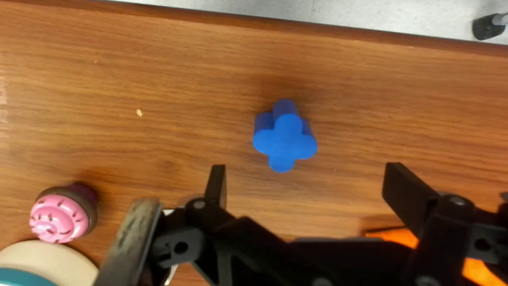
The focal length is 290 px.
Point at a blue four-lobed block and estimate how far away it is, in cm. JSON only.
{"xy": [285, 141], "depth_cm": 19.9}
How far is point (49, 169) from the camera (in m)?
0.258
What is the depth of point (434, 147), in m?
0.235
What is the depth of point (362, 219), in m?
0.264
